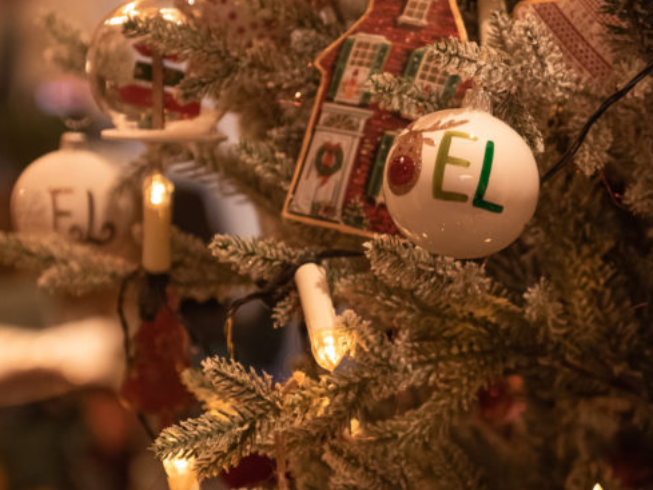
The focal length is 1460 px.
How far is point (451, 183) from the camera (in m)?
0.688
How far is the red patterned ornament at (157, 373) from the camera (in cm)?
100.4
